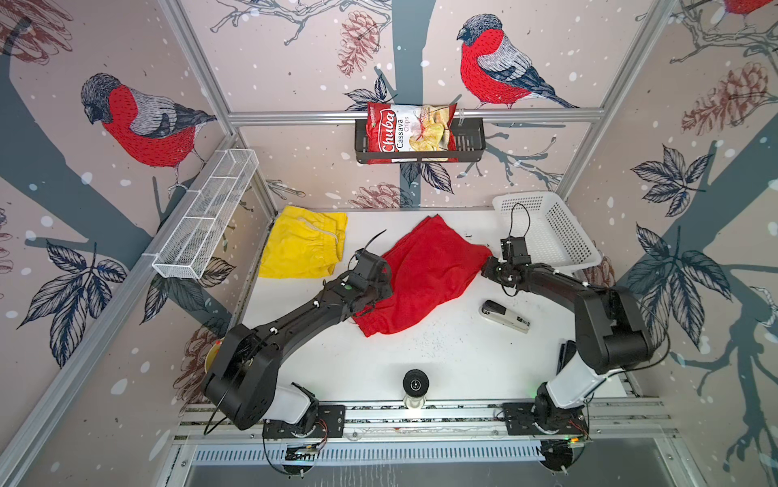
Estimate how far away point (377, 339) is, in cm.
88.9
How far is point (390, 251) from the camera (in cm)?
108.0
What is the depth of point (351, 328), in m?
0.911
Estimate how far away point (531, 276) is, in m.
0.682
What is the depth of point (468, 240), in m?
1.142
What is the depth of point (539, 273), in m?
0.664
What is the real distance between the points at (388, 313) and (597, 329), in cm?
56.0
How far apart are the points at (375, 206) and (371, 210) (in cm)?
2.5
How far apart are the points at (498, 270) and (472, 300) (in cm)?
17.4
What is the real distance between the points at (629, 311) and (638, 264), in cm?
46.2
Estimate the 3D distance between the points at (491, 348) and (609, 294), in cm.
42.4
